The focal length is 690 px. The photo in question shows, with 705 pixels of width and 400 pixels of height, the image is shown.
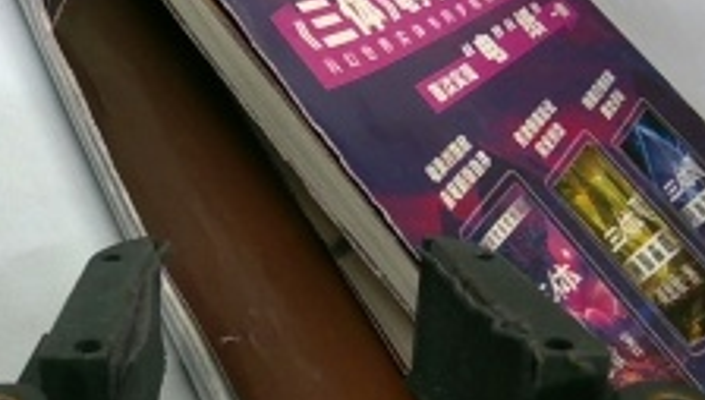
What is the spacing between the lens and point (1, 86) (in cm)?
14.5

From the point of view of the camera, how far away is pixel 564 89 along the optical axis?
23.8 cm

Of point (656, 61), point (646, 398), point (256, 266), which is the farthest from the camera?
point (656, 61)

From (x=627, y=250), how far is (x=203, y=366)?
12.8 centimetres

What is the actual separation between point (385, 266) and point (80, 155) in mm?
71

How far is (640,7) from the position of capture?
0.380 m

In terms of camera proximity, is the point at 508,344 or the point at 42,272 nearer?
the point at 508,344

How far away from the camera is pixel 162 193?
5.72 inches

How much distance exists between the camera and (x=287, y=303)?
14.8 cm

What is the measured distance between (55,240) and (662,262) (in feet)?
0.539

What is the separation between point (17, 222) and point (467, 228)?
0.100 metres

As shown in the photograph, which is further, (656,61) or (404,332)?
(656,61)

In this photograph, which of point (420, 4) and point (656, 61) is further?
point (656, 61)

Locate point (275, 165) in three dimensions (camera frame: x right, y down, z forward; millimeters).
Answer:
(-20, -8, 170)

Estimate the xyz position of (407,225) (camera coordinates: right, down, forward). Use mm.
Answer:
(11, 6, 151)

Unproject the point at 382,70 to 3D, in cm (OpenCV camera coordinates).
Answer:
(0.7, -3.4, 18.6)

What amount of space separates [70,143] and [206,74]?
0.141ft

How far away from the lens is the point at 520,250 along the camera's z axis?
0.174 meters

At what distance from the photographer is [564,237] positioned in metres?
0.188

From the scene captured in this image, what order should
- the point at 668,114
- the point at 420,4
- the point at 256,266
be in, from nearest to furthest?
the point at 256,266 < the point at 420,4 < the point at 668,114

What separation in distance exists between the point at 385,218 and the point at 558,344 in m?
0.073

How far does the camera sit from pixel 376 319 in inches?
6.20

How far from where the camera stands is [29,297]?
0.397 feet
